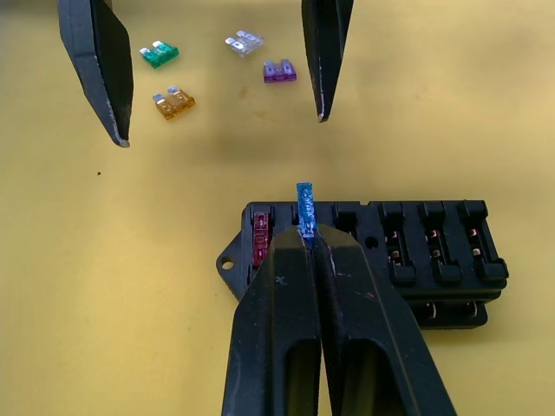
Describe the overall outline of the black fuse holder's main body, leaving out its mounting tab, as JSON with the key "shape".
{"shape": "rectangular"}
If I'm looking through this camera, how far away is the blue fuse located at (303,208)? I need it in inches.
4.3 in
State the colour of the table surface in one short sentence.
The table surface is yellow.
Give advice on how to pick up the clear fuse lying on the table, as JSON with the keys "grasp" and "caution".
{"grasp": "pinch the plastic body gently from its sides", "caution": "avoid bending the metal prongs"}
